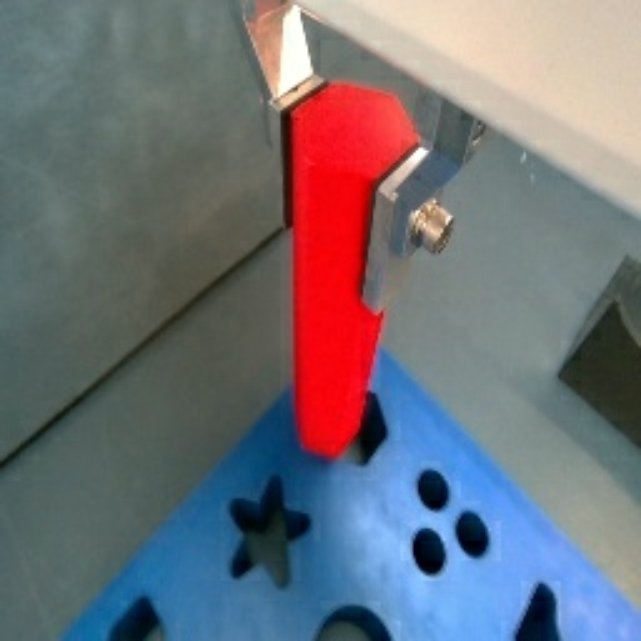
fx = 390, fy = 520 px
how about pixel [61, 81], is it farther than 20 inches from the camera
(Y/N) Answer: N
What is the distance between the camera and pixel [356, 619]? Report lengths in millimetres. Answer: 221 millimetres
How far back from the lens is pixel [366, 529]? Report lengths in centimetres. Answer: 21 centimetres
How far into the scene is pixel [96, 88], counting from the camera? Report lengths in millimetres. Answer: 287 millimetres
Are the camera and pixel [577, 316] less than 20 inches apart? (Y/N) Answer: Y
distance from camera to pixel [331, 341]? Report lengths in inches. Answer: 6 inches
